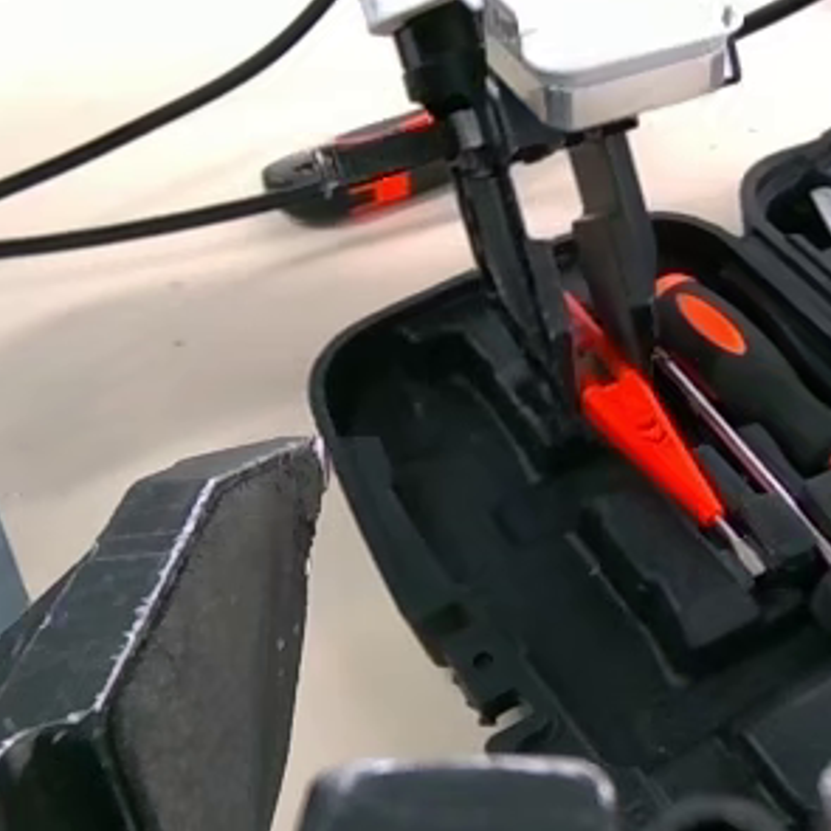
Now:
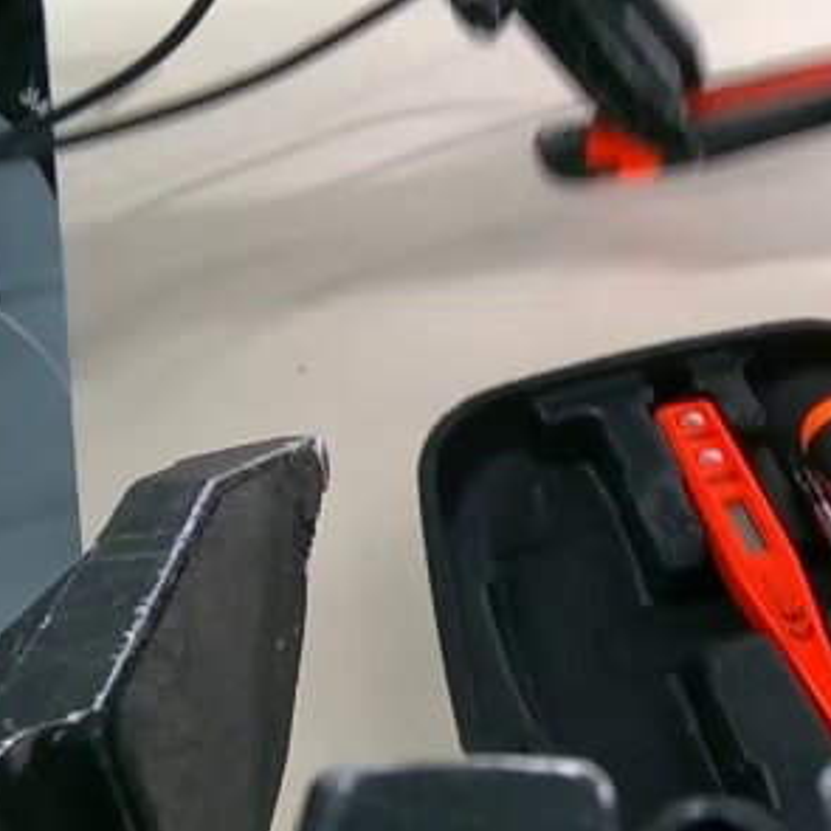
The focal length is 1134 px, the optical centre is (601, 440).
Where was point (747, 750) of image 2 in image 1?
[644, 570]
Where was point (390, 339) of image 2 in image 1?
[253, 303]
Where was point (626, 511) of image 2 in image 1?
[501, 404]
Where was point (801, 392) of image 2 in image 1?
[629, 274]
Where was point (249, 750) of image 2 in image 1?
on the gripper
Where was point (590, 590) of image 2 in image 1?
[483, 477]
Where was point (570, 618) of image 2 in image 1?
[471, 503]
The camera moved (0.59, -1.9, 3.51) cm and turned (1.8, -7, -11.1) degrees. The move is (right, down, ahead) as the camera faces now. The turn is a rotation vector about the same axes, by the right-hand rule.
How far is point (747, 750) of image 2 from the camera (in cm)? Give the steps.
Same point in image 1: (644, 570)
Lens distortion: small
With the camera's turn undone = (644, 570) rotated by (-1.8, 7, 11.1) degrees = (754, 627)
Disparity in y = 627 - 750 = -123 px
Pixels from centre = 627 - 440 = 187 px
Depth = (focal length * move down - pixels from centre * move ahead) / disparity = (1134 * (-1.9) - 187 * 3.51) / (-123) = (-2154.6 - 656.37) / (-123) = -2810.97 / (-123) = 22.9 cm
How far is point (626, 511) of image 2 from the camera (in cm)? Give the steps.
Same point in image 1: (501, 404)
Lens distortion: small
With the camera's turn undone = (501, 404) rotated by (-1.8, 7, 11.1) degrees = (644, 434)
Disparity in y = 434 - 511 = -77 px
Pixels from centre = 434 - 440 = -6 px
Depth = (focal length * move down - pixels from centre * move ahead) / disparity = (1134 * (-1.9) - (-6) * 3.51) / (-77) = (-2154.6 - (-21.06)) / (-77) = -2133.54 / (-77) = 27.7 cm
